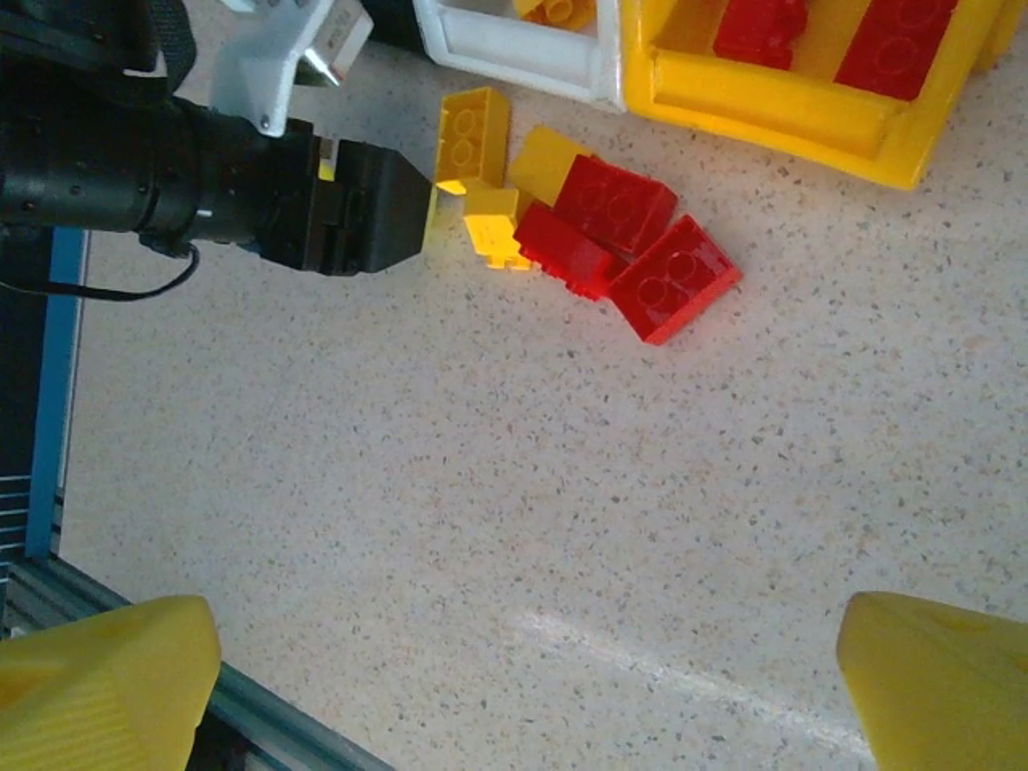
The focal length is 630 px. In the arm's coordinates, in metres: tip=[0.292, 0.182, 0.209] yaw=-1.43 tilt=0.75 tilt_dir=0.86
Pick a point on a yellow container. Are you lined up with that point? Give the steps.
Yellow container: at (876, 137)
Going straight down, the gripper lands at: (775, 506)
Error right in the image ≈ 0.046 m
Error up in the image ≈ 0.129 m
Image right, in the arm's axes = (cos(yaw), sin(yaw)) = (cos(-1.43), sin(-1.43)) = (0.140, -0.990)
Image up, in the arm's axes = (-sin(yaw), cos(yaw)) = (0.990, 0.140)
Move = error right × image right + error up × image up = 0.046 × (0.140, -0.990) + 0.129 × (0.990, 0.140) = (0.134, -0.027) m
New position = tip + move = (0.292, 0.182) + (0.134, -0.027) = (0.426, 0.155) m
Distance to move = √(0.134² + (-0.027)²) = 0.137 m
Lined up (within 0.02 m)? 0.137 ≥ 0.02, so no
